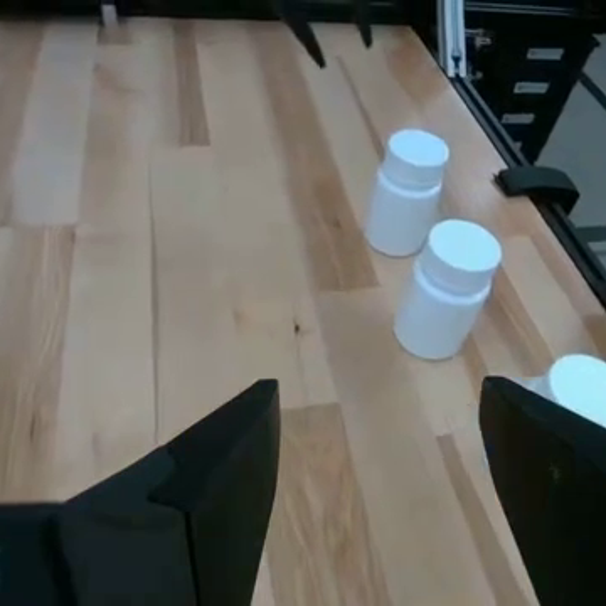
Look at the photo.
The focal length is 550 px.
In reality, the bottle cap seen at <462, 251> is 0.034m wide.
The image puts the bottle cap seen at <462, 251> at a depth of 0.258m.
